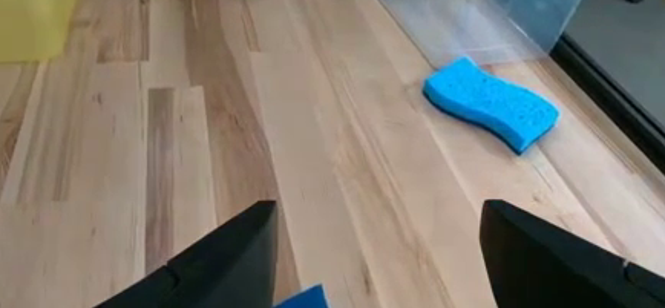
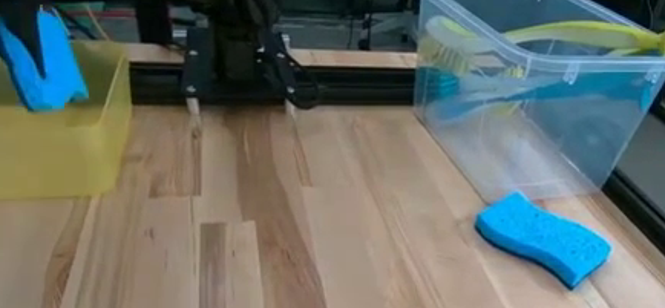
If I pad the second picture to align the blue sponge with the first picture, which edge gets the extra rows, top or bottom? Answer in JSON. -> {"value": "bottom"}
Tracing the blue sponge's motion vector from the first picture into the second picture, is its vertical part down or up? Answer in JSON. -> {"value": "down"}
